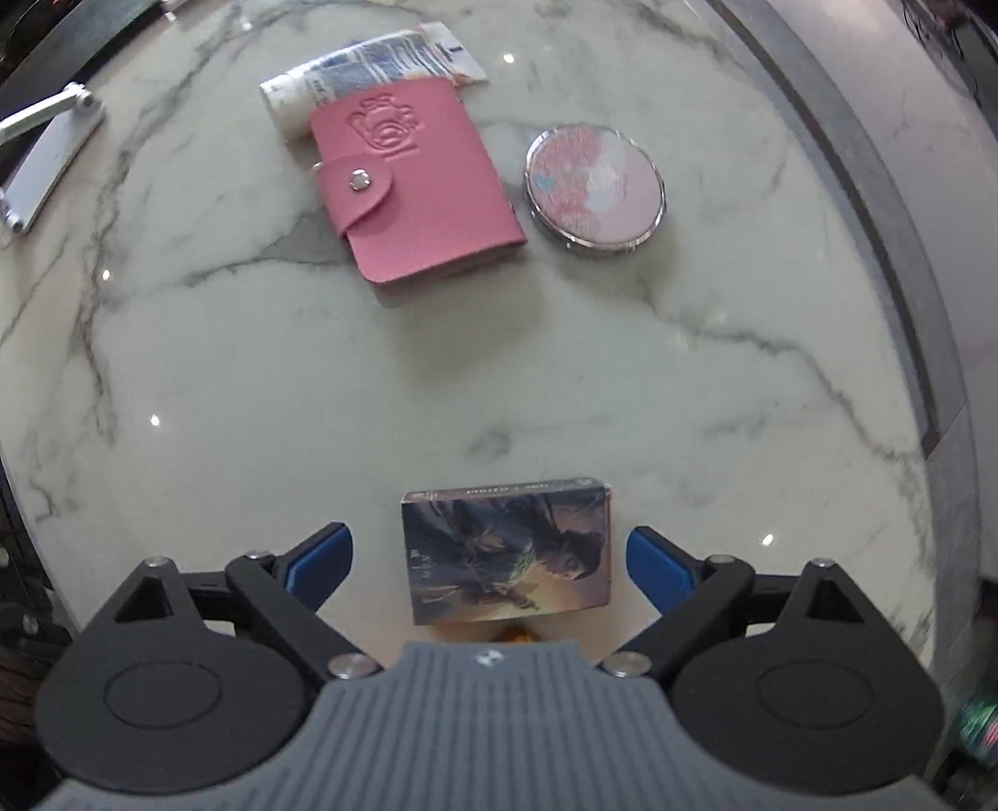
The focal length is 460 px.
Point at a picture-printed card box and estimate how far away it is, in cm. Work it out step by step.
Pixel: (507, 553)
Edge pixels: (406, 561), (611, 543)
Apparent size = √((611 - 406)² + (561 - 543)²) = 206 px
Physical size ≈ 7.6 cm
Depth = focal length · physical size / apparent size = 460 · 7.6 / 206 = 17.0 cm
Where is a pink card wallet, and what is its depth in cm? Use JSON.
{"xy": [412, 188], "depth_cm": 17.2}
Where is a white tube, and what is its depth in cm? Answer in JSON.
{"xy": [368, 72], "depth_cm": 18.1}
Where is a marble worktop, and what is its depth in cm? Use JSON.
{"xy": [562, 387], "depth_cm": 20.1}
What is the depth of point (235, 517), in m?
0.178
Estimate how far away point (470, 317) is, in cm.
19.4
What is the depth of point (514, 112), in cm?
19.6
